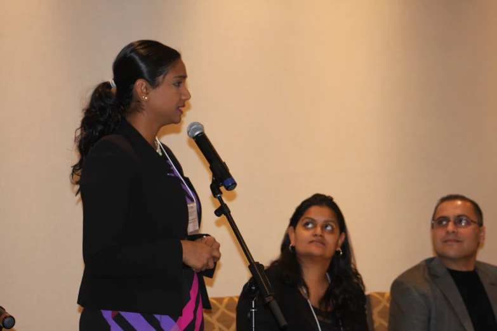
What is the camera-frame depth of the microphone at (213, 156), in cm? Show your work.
Opposite edges: (190, 123), (231, 190)
Actual span across the view ≈ 19.4 cm
Apparent span = sqrt((231 - 190)^2 + (190 - 123)^2) = 79 px
Focal length ≈ 1490 px
Depth = focal length * actual span / apparent span = 1490 * 19.4 / 79 = 365.9 cm
